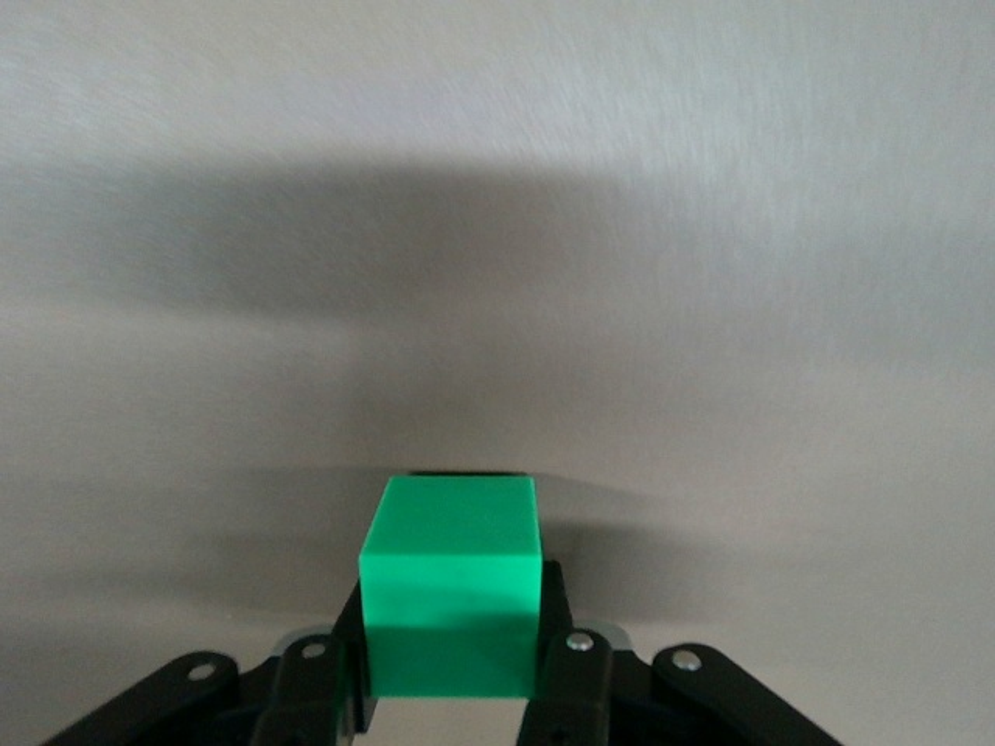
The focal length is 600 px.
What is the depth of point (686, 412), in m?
0.14
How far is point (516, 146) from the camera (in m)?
0.12
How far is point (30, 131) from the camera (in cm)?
12.6
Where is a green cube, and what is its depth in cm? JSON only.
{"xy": [451, 558], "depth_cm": 11.2}
